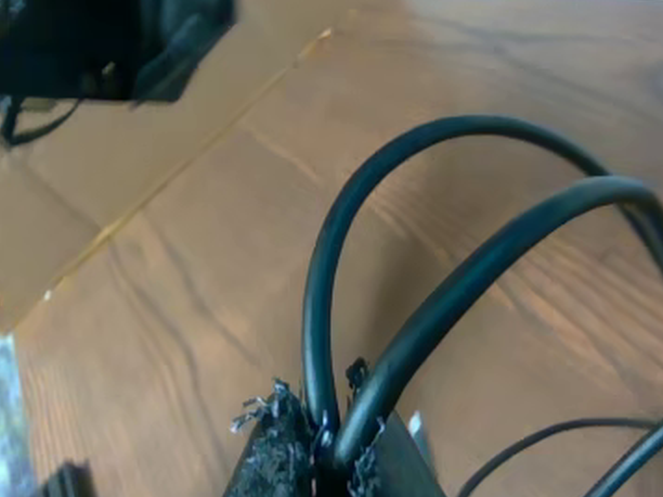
| the spot at pixel (613, 318) distance from viewpoint | 17 inches |
| camera-nearest of the spot at pixel (519, 390) and the spot at pixel (415, 97) | the spot at pixel (519, 390) |
| the spot at pixel (389, 247) depth (from camera) | 23 inches |
| the spot at pixel (149, 188) observed depth | 35 inches |
| the spot at pixel (461, 82) depth value | 27 inches |
| the spot at pixel (127, 453) distance to camera | 23 inches |
| measured distance the spot at pixel (461, 82) to the spot at pixel (389, 247) | 9 inches |
